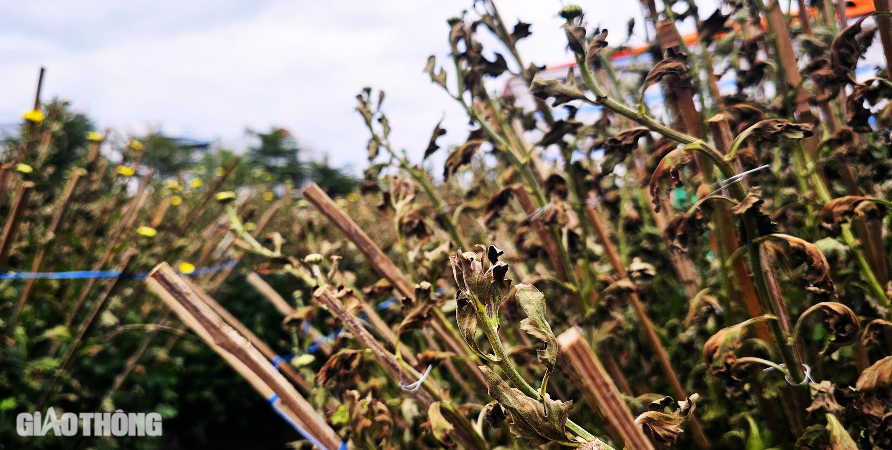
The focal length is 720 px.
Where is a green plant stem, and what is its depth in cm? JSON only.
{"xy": [731, 188], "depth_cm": 63.5}
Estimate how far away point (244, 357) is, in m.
0.737
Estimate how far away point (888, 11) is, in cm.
68.1
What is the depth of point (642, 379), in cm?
107.1
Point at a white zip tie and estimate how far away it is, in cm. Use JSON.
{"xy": [735, 179], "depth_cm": 62.6}
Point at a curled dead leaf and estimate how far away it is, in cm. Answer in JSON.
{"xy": [811, 263], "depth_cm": 61.9}
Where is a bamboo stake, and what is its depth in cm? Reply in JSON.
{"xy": [383, 267], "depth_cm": 88.5}
